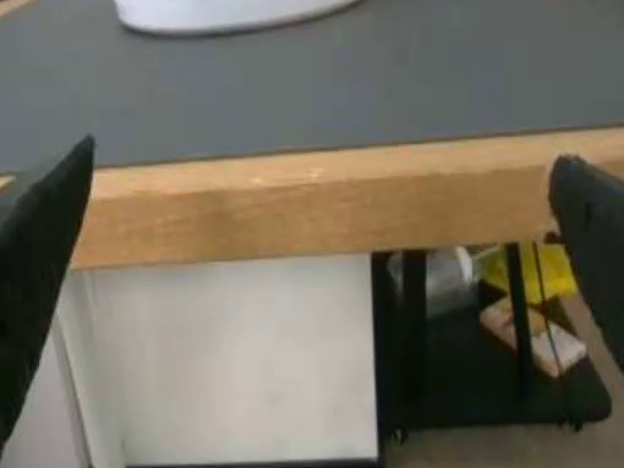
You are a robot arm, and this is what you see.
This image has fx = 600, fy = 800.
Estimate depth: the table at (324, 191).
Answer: Looks like 20.9 cm.
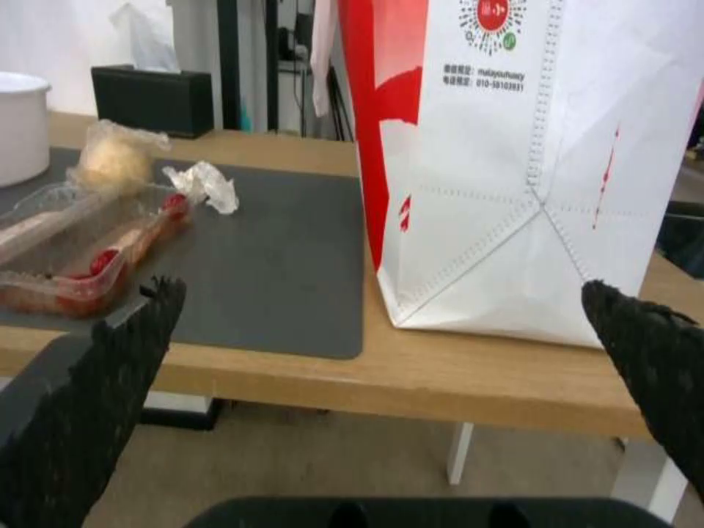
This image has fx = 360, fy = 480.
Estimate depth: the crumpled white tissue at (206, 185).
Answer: Looks like 46.8 cm.
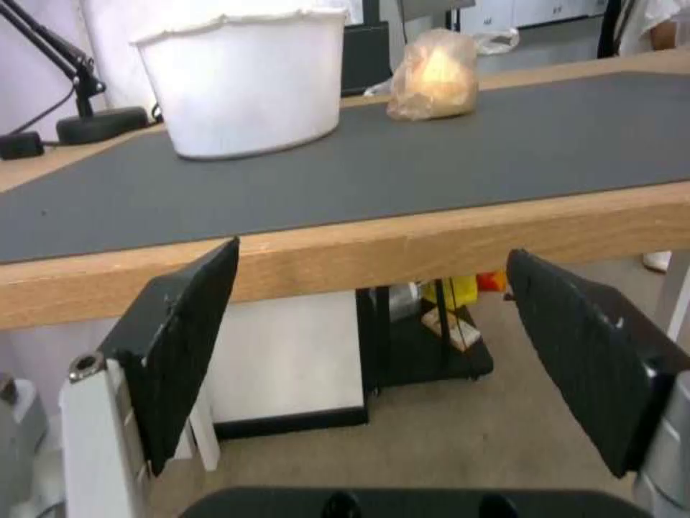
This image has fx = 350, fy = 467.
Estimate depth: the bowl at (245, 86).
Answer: Looks like 32.8 cm.
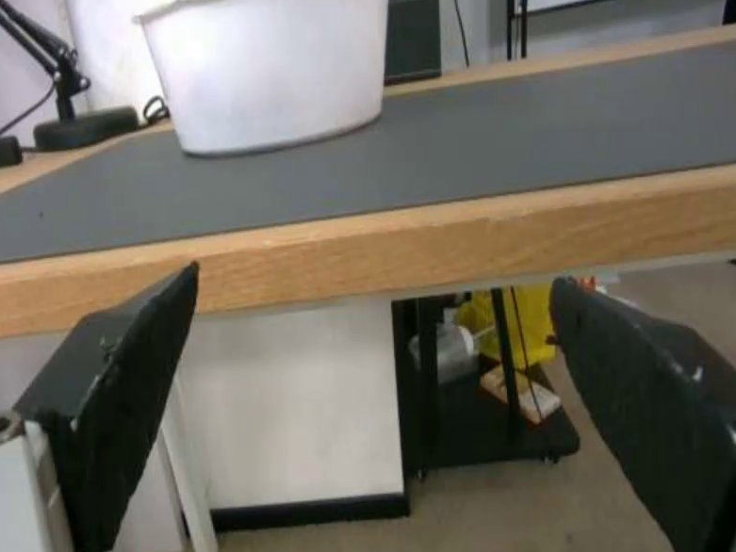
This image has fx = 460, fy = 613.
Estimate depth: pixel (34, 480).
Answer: Looks like 6.6 cm.
